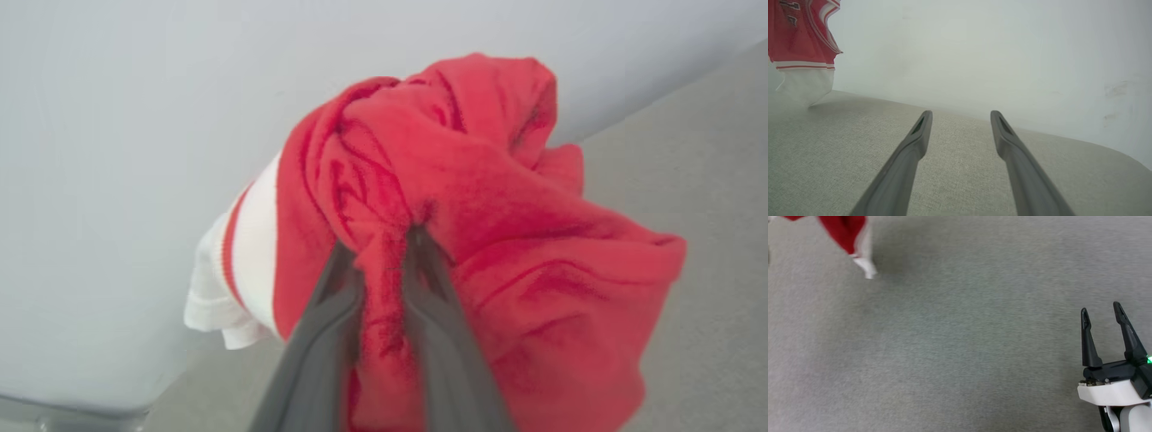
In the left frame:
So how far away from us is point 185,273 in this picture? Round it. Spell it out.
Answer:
Sixty-one centimetres
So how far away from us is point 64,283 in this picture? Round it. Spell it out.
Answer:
Fifty-six centimetres
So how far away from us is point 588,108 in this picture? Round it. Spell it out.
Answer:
Sixty centimetres
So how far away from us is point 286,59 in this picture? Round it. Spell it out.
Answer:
Forty-three centimetres
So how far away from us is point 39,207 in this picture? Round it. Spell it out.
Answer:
Forty-seven centimetres
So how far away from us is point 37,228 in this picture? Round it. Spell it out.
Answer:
Forty-nine centimetres
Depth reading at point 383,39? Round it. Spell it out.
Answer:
Forty-four centimetres
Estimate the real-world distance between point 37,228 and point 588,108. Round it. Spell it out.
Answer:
Seventy-three centimetres
